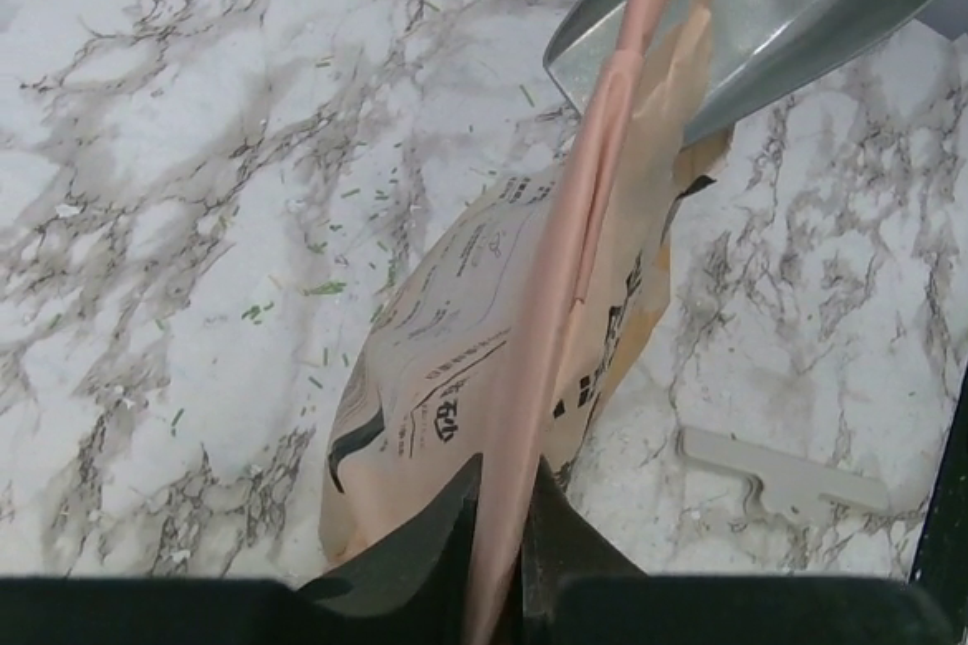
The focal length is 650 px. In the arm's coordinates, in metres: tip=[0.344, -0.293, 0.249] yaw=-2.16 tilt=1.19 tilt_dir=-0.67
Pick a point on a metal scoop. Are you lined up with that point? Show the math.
Metal scoop: at (781, 32)
Going straight down, the gripper lands at: (504, 468)
Offset right in the image ≈ 0.091 m
Offset up in the image ≈ 0.147 m
Image right, in the arm's axes = (cos(yaw), sin(yaw)) = (cos(-2.16), sin(-2.16)) = (-0.556, -0.831)
Image up, in the arm's axes = (-sin(yaw), cos(yaw)) = (0.831, -0.556)
Move = offset right × image right + offset up × image up = 0.091 × (-0.556, -0.831) + 0.147 × (0.831, -0.556) = (0.072, -0.157) m
New position = tip + move = (0.344, -0.293) + (0.072, -0.157) = (0.416, -0.450) m
Length of the move = √(0.072² + (-0.157)²) = 0.173 m
Lined up (within 0.02 m)? 0.173 ≥ 0.02, so no
